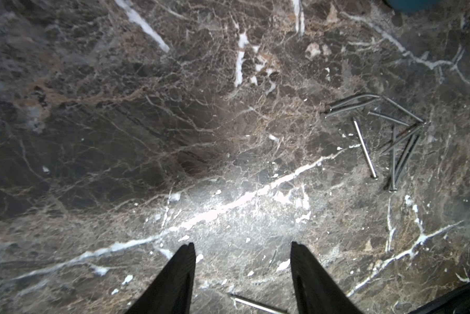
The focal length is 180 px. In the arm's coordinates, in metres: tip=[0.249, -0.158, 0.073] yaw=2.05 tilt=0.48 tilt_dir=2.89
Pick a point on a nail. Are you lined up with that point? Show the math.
Nail: pixel (369, 160)
Spot straight below the gripper: (220, 206)
Offset right in the picture: about 0.166 m
Offset up in the picture: about 0.030 m
Picture right, in the arm's axes = (cos(yaw), sin(yaw)) = (cos(2.05), sin(2.05)) = (-0.461, 0.887)
Picture up, in the arm's axes = (-sin(yaw), cos(yaw)) = (-0.887, -0.461)
Move = offset right * picture right + offset up * picture up = 0.166 * (-0.461, 0.887) + 0.030 * (-0.887, -0.461) = (-0.103, 0.133) m
New position = tip + move = (0.249, -0.158) + (-0.103, 0.133) = (0.146, -0.025) m
Length of the move = sqrt((-0.103)^2 + 0.133^2) = 0.168 m
Lined up (within 0.02 m)? 0.168 >= 0.02, so no
